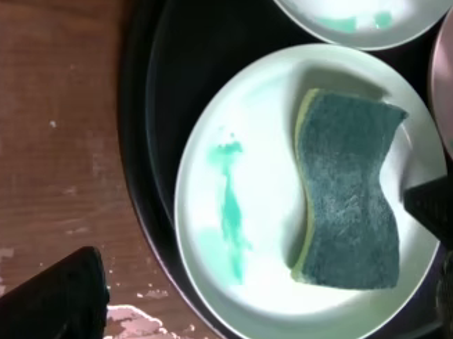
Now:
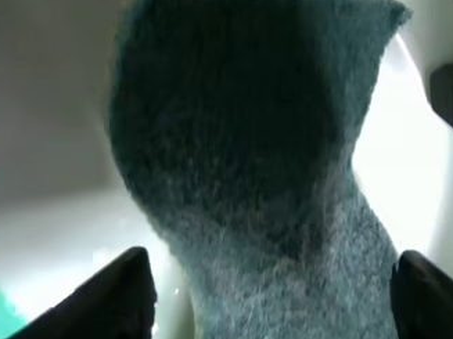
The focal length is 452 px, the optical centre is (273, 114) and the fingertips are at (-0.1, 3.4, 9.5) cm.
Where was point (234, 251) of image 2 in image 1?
[335, 191]
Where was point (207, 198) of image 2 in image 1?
[330, 167]
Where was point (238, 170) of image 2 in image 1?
[344, 158]
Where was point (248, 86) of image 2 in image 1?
[349, 129]
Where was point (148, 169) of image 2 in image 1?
[311, 152]
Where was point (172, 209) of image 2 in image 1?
[316, 170]
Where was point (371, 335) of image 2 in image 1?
[383, 247]
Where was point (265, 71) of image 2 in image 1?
[354, 126]
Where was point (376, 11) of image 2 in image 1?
[396, 112]
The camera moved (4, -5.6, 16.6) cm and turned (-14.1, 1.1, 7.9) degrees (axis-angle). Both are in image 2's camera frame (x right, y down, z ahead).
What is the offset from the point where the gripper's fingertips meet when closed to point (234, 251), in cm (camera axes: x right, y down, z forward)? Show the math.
In image 1: (335, 191)
Lens distortion: small
Without the rotation = (335, 191) rotated by (14.1, -1.1, -7.9) degrees = (328, 71)
Shift in y = 71 - 251 = -180 px
Pixels from centre = 71 - 114 = -43 px
Depth = (focal length × move down - pixels from centre × move ahead) / shift = (452 × (-5.6) - (-43) × 16.6) / (-180) = (-2531.2 - (-713.8)) / (-180) = -1817.4 / (-180) = 10.1 cm
Right of the camera = (x - centre x) × depth / focal length = (234 - 273) × 10.1 / 452 = -0.9 cm
Down from the camera = (y - centre y) × depth / focal length = (251 - 114) × 10.1 / 452 = 3.1 cm
From the fingertips = (right, down, depth) - fingertips = (-0.9, 3.1, 10.1) - (-0.1, 3.4, 9.5) = (-0.8, -0.3, 0.6) cm
Is that point where the fingertips would close? maybe
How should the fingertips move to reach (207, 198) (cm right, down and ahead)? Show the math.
In image 1: (330, 167)
Lens distortion: small
Without the rotation = (330, 167) rotated by (14.1, -1.1, -7.9) degrees = (320, 48)
Shift in y = 48 - 198 = -150 px
Pixels from centre = 48 - 114 = -66 px
Depth = (focal length × move down - pixels from centre × move ahead) / shift = (452 × (-5.6) - (-66) × 16.6) / (-150) = (-2531.2 - (-1095.6)) / (-150) = -1435.6 / (-150) = 9.6 cm
Right of the camera = (x - centre x) × depth / focal length = (207 - 273) × 9.6 / 452 = -1.4 cm
Down from the camera = (y - centre y) × depth / focal length = (198 - 114) × 9.6 / 452 = 1.8 cm
From the fingertips = (right, down, depth) - fingertips = (-1.4, 1.8, 9.6) - (-0.1, 3.4, 9.5) = (-1.3, -1.6, 0.1) cm
Is that point where the fingertips would close? maybe
